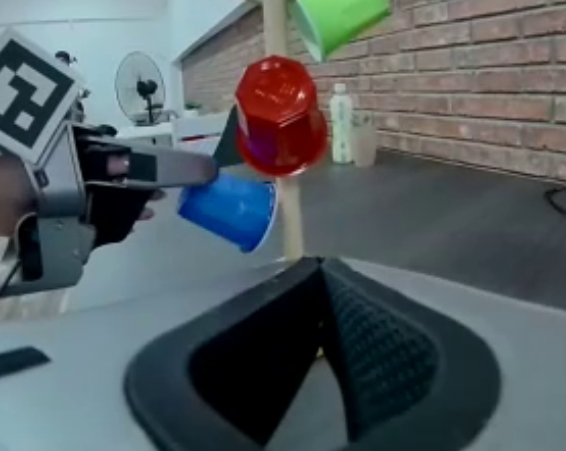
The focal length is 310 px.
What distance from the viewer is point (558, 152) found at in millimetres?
471

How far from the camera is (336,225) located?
1.678ft

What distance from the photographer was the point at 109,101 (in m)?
4.14

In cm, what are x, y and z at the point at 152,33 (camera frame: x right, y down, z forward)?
(-212.6, -275.5, 394.1)

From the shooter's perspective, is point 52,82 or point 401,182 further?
point 401,182

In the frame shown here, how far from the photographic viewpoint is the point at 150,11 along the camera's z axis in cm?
376.9

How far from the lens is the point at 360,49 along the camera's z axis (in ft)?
2.84

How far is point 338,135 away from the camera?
812 mm

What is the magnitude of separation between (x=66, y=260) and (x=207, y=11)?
2.36 meters

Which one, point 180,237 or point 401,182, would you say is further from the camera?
point 401,182

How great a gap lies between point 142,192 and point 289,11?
209 millimetres

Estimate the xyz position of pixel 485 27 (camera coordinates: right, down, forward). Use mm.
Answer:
(450, -403, 487)

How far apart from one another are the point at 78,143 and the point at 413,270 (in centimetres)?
36.5

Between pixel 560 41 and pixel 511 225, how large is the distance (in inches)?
14.79

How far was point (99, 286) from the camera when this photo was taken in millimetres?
401

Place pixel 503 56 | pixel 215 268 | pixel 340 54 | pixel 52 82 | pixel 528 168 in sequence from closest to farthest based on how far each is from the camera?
pixel 52 82 → pixel 215 268 → pixel 503 56 → pixel 528 168 → pixel 340 54

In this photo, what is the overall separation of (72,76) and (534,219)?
1.940ft

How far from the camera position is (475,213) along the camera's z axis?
1.536ft

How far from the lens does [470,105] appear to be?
1.987 ft

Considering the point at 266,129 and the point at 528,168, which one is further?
the point at 528,168

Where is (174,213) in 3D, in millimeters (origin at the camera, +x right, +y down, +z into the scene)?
(-215, -17, 623)

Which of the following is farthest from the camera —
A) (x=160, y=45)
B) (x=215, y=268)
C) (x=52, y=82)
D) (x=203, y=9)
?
(x=160, y=45)

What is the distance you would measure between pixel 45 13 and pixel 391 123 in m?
5.21
